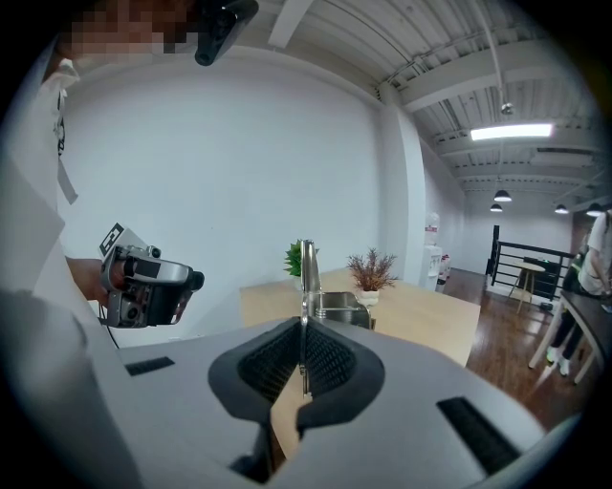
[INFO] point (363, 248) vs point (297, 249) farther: Point (363, 248)
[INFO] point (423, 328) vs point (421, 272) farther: Point (421, 272)
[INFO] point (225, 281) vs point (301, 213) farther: Point (301, 213)
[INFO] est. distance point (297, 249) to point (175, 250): 28.4 in
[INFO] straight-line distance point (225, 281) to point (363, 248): 48.1 in
